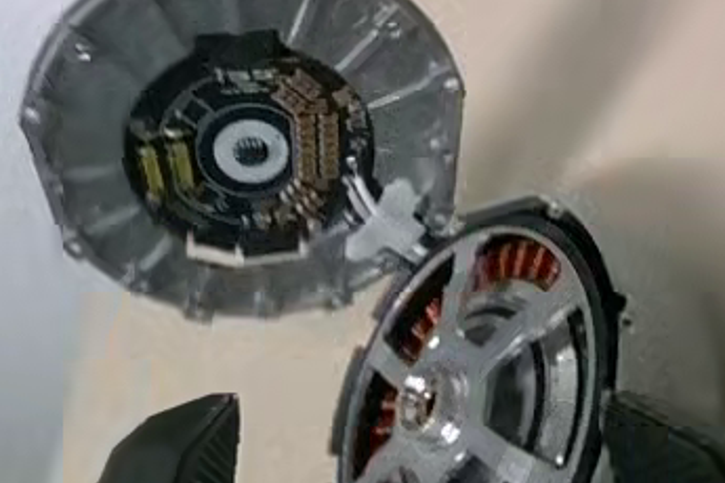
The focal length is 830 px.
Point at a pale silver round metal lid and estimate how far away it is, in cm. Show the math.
Location: (236, 93)
Opposite edges: (26, 134), (459, 120)
Apparent span = sqrt((459 - 26)^2 + (134 - 120)^2) = 433 px
Real span ≈ 8.7 cm
Distance = focal length * real span / apparent span = 830 * 8.7 / 433 = 16.7 cm
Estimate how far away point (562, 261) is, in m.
0.159
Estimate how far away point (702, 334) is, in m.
0.154
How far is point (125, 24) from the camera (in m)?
0.156
